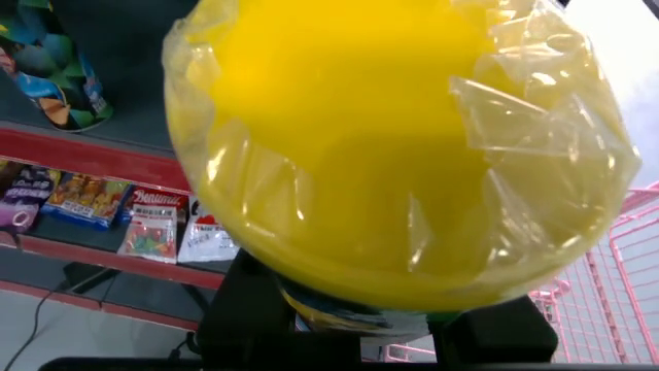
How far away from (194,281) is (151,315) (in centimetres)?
47.0

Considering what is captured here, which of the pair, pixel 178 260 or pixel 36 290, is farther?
pixel 36 290

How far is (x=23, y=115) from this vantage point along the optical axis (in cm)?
38.9

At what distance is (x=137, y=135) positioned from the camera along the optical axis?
37.8 cm

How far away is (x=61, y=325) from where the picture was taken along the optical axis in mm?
1114

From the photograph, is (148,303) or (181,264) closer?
(181,264)

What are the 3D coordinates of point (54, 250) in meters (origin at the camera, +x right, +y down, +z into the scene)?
(-0.609, 0.137, 0.761)

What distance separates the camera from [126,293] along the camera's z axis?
1.086 meters

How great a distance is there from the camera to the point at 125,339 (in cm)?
109.6

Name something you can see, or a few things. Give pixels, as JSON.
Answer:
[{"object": "yellow-lidded can", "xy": [392, 144]}]

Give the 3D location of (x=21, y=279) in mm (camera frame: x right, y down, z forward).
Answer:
(-965, 284, 1080)

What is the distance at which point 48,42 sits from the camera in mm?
300

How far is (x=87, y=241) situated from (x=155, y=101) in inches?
20.10

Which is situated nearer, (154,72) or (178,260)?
(154,72)

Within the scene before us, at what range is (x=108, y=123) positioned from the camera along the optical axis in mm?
386

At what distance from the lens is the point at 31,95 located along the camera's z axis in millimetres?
332

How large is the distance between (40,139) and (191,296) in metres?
0.819

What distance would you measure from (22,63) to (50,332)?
1167mm
